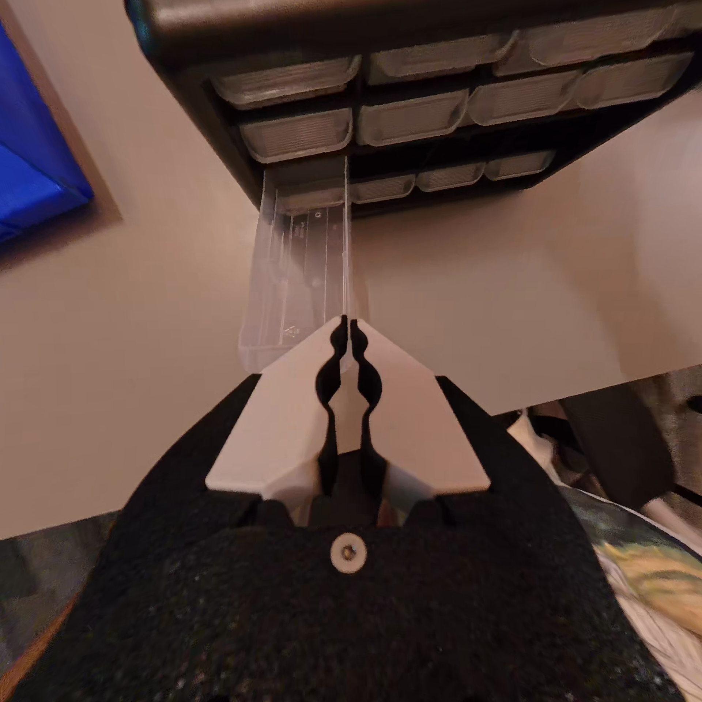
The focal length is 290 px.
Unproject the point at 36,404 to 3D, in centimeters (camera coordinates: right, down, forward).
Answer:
(-32.1, 5.5, 30.1)

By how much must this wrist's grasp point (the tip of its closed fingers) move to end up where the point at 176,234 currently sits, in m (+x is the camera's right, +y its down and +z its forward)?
(-0.171, -0.099, 0.135)

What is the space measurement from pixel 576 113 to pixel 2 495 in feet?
2.00

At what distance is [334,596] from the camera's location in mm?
45

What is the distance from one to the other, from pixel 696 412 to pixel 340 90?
180.2cm

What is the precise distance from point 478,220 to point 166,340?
1.128 feet

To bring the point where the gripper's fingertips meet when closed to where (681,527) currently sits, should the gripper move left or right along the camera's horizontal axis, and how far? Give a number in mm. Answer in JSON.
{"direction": "right", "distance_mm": 487}

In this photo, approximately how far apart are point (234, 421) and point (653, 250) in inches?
17.80

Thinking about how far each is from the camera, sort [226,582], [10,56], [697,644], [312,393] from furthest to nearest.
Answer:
1. [10,56]
2. [697,644]
3. [312,393]
4. [226,582]

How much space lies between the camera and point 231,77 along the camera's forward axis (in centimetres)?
10.2

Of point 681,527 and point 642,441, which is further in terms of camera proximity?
point 681,527

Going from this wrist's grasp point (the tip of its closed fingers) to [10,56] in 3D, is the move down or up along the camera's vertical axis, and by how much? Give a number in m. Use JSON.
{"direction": "up", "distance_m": 0.227}

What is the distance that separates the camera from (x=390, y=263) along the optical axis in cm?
30.5

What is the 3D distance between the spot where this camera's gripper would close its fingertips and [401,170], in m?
0.15

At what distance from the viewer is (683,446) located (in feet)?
3.95

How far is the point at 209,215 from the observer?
0.29m

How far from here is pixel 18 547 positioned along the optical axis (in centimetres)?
108.2

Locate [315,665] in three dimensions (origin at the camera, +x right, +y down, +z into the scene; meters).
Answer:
(-0.005, 0.042, 0.039)

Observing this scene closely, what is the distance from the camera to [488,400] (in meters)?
0.33

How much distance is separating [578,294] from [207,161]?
0.41m

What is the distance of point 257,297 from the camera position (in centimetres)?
17.2

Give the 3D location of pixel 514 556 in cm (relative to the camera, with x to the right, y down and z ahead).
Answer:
(2.9, 3.7, 5.3)

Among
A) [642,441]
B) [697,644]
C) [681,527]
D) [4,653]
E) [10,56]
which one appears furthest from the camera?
[4,653]

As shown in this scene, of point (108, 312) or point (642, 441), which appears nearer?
point (108, 312)

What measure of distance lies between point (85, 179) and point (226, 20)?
28.8cm

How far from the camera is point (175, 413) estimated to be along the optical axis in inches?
12.26
